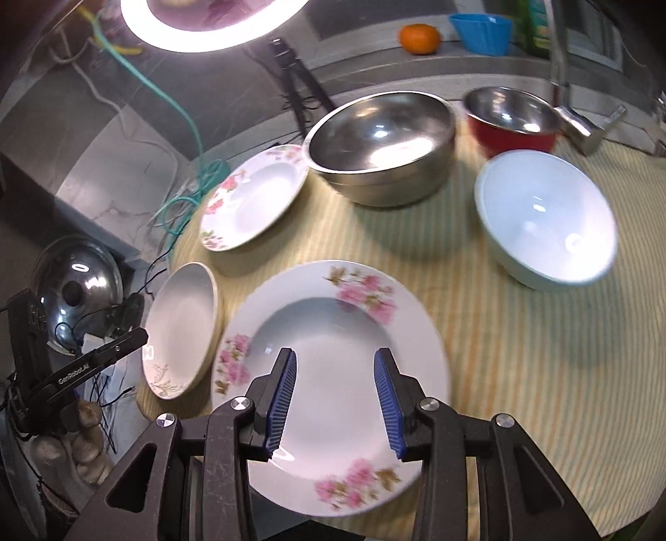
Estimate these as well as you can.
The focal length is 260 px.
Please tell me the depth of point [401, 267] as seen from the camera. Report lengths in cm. Its depth is about 20.9cm.
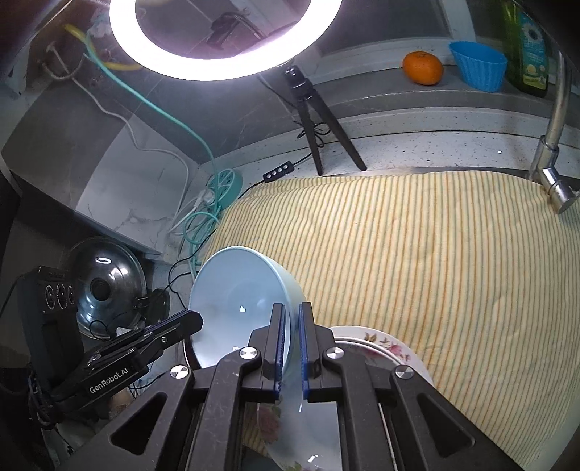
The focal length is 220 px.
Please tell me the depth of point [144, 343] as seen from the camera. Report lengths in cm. Its depth is about 12.7cm.
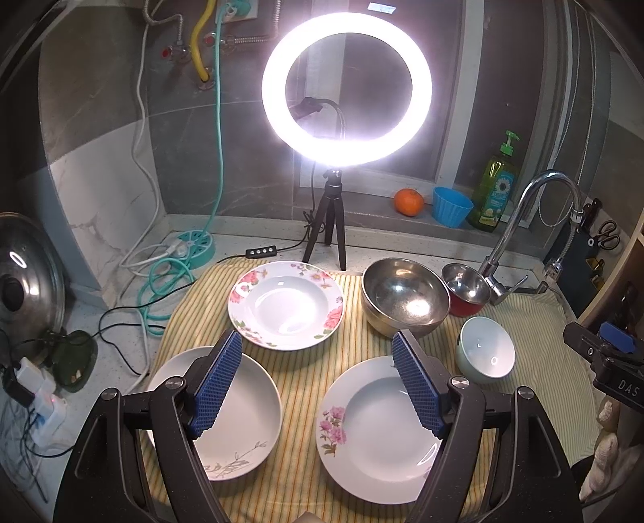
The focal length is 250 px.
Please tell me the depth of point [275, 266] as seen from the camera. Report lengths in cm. Its depth is about 43.2cm.
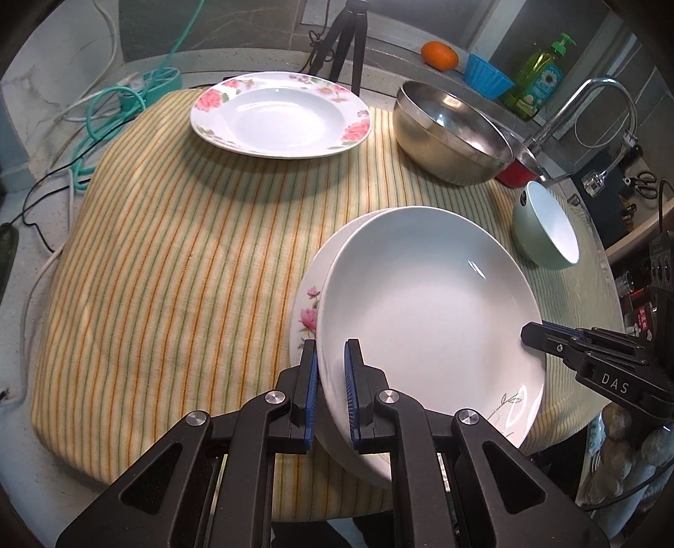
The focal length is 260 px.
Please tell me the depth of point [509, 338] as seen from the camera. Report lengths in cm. Its depth is about 16.3cm.
